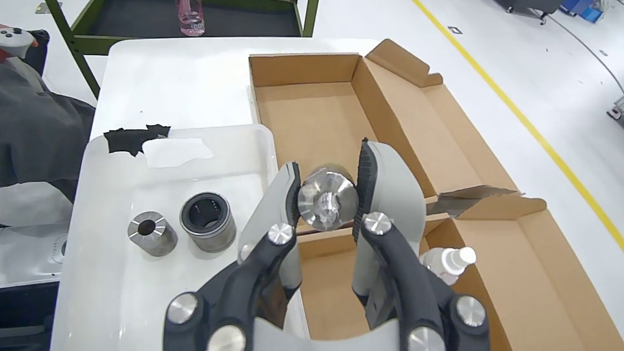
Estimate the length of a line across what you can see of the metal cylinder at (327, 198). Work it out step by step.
Physical span ≈ 2.5 cm
Edge pixels: (299, 211), (355, 187)
Span in pixels = sqrt((355 - 299)^2 + (211 - 187)^2) = 61 px
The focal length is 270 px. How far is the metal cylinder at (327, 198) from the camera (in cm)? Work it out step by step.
Distance from the camera = focal length * physical span / span in pixels = 270 * 2.5 / 61 = 11.1 cm
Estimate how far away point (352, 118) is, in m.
0.506
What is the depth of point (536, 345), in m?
0.298
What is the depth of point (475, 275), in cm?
31.8
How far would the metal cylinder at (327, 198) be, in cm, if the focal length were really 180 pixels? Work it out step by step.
Distance from the camera = focal length * physical span / span in pixels = 180 * 2.5 / 61 = 7.4 cm
